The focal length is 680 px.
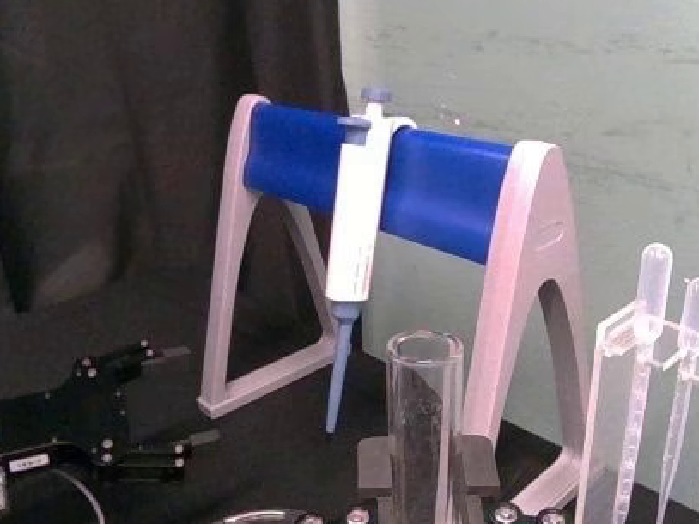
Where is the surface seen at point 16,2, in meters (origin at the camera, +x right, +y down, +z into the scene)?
(-0.356, -0.278, 0.726)

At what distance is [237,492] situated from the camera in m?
0.54

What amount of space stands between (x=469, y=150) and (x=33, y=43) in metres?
0.57

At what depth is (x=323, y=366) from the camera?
70.0cm

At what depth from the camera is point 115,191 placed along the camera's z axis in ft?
2.81

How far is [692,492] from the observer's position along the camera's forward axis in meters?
0.79

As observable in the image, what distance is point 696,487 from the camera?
0.79 meters

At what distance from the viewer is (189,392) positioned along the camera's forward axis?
657mm

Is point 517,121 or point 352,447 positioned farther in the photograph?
point 517,121

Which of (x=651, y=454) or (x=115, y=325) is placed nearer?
(x=115, y=325)

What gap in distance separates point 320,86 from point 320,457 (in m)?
0.55

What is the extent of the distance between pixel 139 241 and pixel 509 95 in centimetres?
51.0

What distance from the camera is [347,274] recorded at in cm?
44.0

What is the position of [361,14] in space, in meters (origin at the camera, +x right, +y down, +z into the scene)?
(0.017, -0.343, 0.929)

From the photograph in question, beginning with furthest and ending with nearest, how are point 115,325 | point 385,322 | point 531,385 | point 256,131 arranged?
point 385,322 → point 531,385 → point 115,325 → point 256,131

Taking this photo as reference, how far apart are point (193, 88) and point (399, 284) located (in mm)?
433

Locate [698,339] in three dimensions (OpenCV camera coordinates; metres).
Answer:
(0.176, 0.039, 0.335)

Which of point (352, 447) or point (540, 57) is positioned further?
point (540, 57)

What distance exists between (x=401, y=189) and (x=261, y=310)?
40.8 centimetres

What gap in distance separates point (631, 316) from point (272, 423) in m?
0.35

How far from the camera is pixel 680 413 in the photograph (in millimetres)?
359

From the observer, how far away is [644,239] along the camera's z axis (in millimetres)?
755

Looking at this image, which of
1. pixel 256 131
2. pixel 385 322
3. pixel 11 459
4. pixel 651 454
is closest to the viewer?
pixel 11 459
